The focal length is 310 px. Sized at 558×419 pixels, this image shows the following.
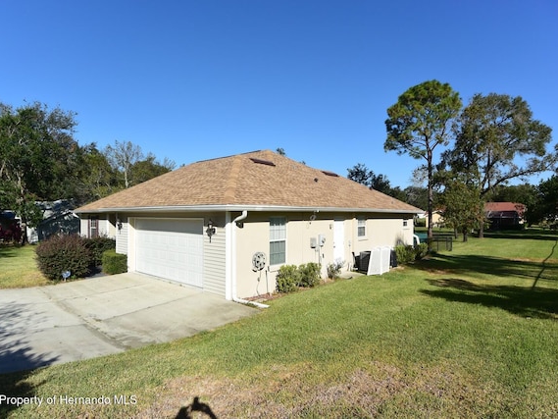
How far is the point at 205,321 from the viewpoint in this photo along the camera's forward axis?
6.94 metres

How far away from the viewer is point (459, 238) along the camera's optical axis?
3352cm

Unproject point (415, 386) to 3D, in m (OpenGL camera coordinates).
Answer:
(1.73, -2.24, -4.03)

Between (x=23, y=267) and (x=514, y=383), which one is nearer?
(x=514, y=383)

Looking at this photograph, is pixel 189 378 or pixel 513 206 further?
pixel 513 206

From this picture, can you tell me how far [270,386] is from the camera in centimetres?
402

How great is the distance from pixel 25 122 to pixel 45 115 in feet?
35.4

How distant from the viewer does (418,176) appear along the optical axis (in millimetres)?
31890

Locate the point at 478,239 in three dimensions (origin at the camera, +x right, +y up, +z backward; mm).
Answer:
(21021, -3230, -33721)

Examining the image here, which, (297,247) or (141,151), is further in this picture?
(141,151)

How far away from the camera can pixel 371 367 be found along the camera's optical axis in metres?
4.54

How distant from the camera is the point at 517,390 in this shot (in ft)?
12.9

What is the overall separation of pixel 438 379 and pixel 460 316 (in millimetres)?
3372

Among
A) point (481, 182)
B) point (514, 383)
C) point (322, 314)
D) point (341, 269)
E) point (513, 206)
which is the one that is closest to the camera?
point (514, 383)

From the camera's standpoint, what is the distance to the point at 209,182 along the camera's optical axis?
11139 millimetres

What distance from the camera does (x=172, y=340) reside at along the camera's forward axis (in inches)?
232

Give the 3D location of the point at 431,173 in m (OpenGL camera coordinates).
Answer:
(14.26, 3.39, -29.88)

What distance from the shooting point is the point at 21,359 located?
4.96 metres

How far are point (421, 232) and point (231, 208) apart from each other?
3877 centimetres

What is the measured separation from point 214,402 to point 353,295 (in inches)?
238

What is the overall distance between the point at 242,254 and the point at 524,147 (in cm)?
4111

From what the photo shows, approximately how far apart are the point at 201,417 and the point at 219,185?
7532 millimetres

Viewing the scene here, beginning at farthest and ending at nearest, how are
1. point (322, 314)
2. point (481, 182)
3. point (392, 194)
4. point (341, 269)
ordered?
point (392, 194) > point (481, 182) > point (341, 269) > point (322, 314)
